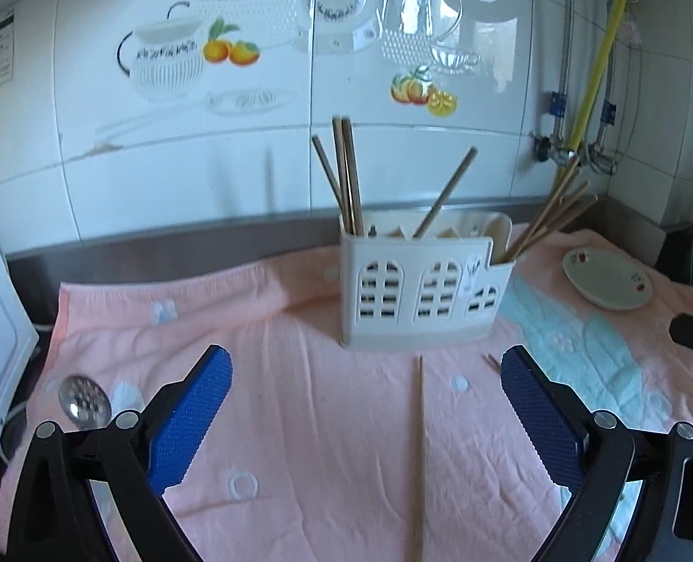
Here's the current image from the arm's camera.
Question: depth from camera for the spot at (x=455, y=131)
A) 0.175 m B) 0.415 m C) 0.269 m D) 0.641 m
Answer: B)

Question: Who is nearer to the camera, the spot at (x=416, y=511) or the spot at (x=250, y=338)?
A) the spot at (x=416, y=511) B) the spot at (x=250, y=338)
Answer: A)

Question: What's the range from the camera to the spot at (x=583, y=68)?
A) 0.255 m B) 0.107 m C) 0.393 m D) 0.165 m
Answer: C)

